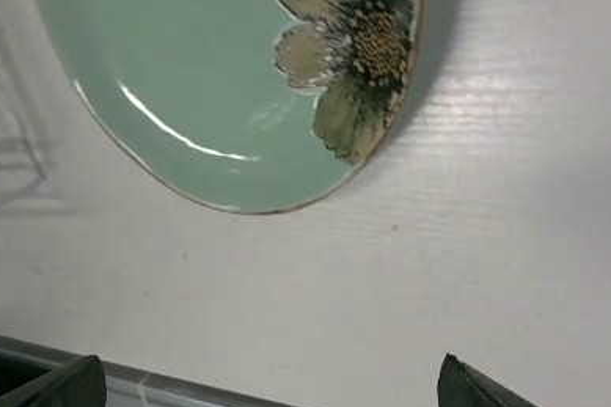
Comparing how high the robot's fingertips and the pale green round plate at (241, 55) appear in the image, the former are lower.
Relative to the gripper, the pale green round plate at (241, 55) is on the left.
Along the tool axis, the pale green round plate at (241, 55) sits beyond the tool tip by 18.3cm.
